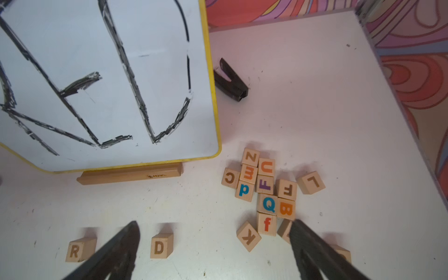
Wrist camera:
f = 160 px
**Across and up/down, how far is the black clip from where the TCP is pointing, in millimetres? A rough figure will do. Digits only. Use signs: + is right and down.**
(27, -32)

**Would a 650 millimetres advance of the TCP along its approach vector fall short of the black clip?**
no

